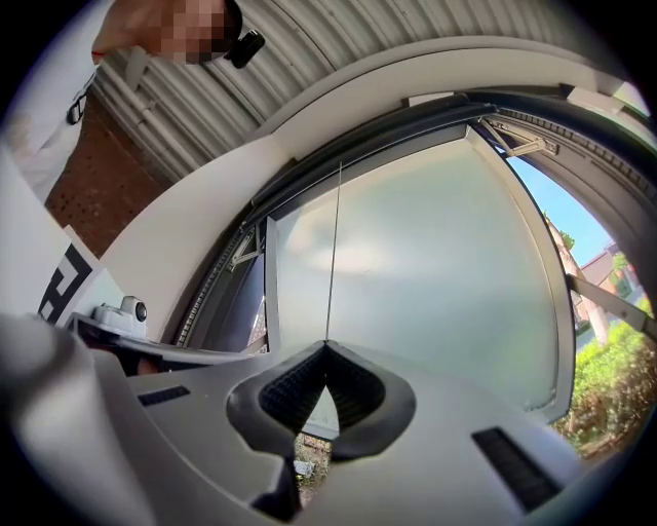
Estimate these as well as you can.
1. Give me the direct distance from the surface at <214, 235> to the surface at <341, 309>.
I get 48.9 cm.
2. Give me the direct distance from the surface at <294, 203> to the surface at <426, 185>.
I get 44.5 cm.
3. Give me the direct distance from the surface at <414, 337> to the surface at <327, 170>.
I get 51.4 cm.
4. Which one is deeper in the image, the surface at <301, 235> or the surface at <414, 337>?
It would be the surface at <301, 235>.
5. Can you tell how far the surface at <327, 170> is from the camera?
I'd estimate 44.2 cm.
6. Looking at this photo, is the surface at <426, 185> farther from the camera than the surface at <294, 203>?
No
